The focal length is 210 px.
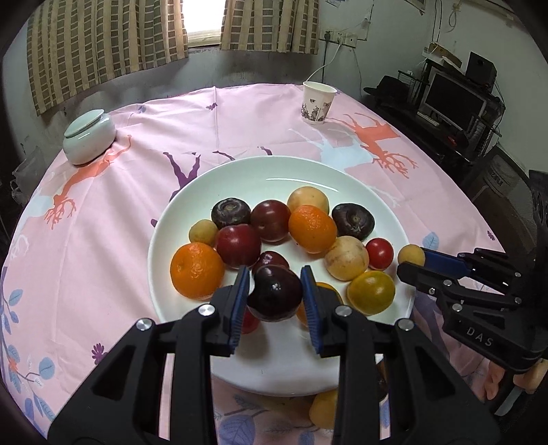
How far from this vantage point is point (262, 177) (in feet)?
0.846

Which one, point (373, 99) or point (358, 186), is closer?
point (358, 186)

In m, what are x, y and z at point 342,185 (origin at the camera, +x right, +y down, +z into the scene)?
(0.086, -0.040, 0.253)

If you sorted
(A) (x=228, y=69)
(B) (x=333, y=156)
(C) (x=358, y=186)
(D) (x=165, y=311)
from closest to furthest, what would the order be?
(D) (x=165, y=311), (C) (x=358, y=186), (B) (x=333, y=156), (A) (x=228, y=69)

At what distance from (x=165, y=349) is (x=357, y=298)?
141mm

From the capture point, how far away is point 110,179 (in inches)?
10.31

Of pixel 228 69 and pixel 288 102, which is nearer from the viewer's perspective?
pixel 288 102

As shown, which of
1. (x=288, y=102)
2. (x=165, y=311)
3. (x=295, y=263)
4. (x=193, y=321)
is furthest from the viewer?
(x=288, y=102)

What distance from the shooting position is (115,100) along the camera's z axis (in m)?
0.718

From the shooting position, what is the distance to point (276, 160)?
26.3cm

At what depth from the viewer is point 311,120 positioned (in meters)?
0.408

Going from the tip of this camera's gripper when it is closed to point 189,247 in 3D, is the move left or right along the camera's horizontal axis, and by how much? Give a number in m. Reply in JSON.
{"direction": "left", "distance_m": 0.066}

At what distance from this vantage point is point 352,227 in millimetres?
206

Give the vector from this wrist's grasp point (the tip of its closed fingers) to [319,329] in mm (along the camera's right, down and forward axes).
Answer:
(17, 7, -61)

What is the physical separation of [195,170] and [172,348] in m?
0.262

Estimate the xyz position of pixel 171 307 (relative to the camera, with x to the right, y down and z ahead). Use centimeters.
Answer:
(-8.2, 7.2, 14.2)

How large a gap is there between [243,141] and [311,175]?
155 millimetres

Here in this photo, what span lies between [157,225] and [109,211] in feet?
0.420

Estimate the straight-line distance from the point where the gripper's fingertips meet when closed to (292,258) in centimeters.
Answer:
7.5

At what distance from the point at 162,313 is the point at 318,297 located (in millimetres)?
118

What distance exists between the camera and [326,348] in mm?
62

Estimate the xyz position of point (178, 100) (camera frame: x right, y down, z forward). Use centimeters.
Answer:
(-25.9, -31.8, 46.4)

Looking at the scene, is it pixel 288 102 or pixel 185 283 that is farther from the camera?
pixel 288 102

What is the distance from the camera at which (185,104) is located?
0.445m

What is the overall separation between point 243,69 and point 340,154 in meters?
0.874

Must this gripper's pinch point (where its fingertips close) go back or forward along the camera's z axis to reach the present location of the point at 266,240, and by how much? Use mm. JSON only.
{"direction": "forward", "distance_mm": 68}

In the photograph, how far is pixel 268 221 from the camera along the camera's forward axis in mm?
190
